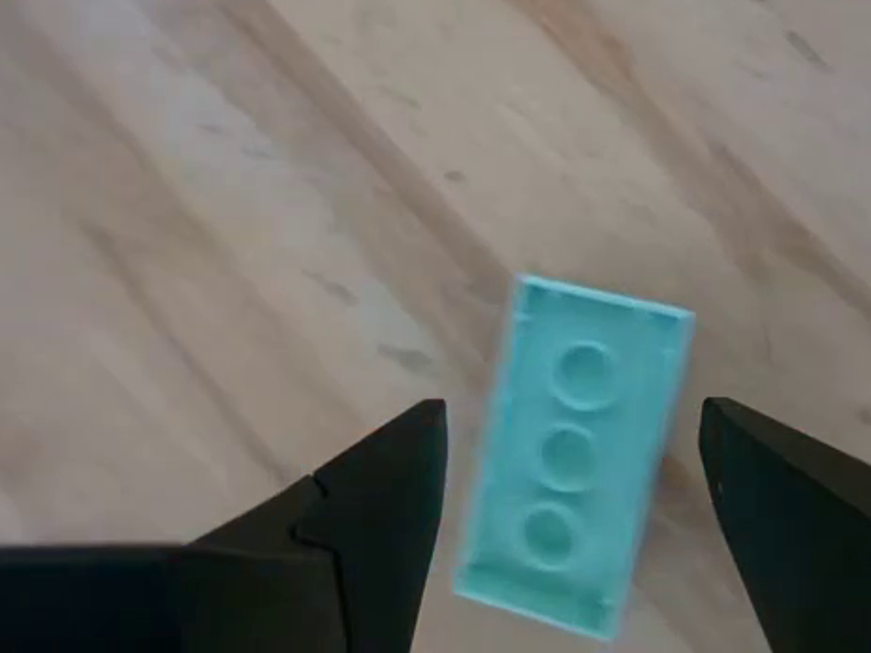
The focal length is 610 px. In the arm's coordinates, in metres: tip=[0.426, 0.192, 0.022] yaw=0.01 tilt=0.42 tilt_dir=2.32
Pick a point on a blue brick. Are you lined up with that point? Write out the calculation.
Blue brick: pixel (572, 458)
Where the gripper would land: (583, 408)
Offset right in the image ≈ -0.002 m
Offset up in the image ≈ -0.010 m
Image right, in the arm's axes = (cos(yaw), sin(yaw)) = (cos(0.01), sin(0.01)) = (1.000, 0.010)
Image up, in the arm's axes = (-sin(yaw), cos(yaw)) = (-0.010, 1.000)
Move = offset right × image right + offset up × image up = -0.002 × (1.000, 0.010) + (-0.010) × (-0.010, 1.000) = (-0.002, -0.010) m
Goal = tip + move = (0.426, 0.192) + (-0.002, -0.010) = (0.424, 0.182) m
Length of the move = √((-0.002)² + (-0.010)²) = 0.010 m
Lined up (within 0.02 m)? 0.010 < 0.02, so yes
